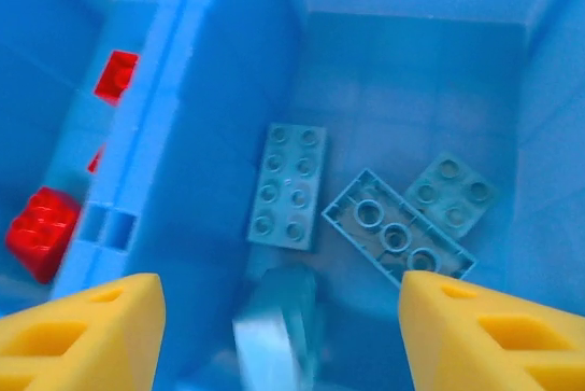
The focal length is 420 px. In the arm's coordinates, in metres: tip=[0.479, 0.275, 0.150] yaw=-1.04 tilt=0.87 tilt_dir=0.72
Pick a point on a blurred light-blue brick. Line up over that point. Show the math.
Blurred light-blue brick: pixel (276, 339)
Where the gripper would land: (336, 302)
Offset right in the picture ≈ -0.013 m
Offset up in the picture ≈ -0.013 m
Picture right, in the arm's axes = (cos(yaw), sin(yaw)) = (cos(-1.04), sin(-1.04)) = (0.506, -0.862)
Picture up, in the arm's axes = (-sin(yaw), cos(yaw)) = (0.862, 0.506)
Move = offset right * picture right + offset up * picture up = -0.013 * (0.506, -0.862) + (-0.013) * (0.862, 0.506) = (-0.018, 0.005) m
Target = tip + move = (0.479, 0.275) + (-0.018, 0.005) = (0.461, 0.280) m
Distance to move = sqrt((-0.018)^2 + 0.005^2) = 0.019 m
Lined up already (within 0.02 m)? 0.019 < 0.02, so yes
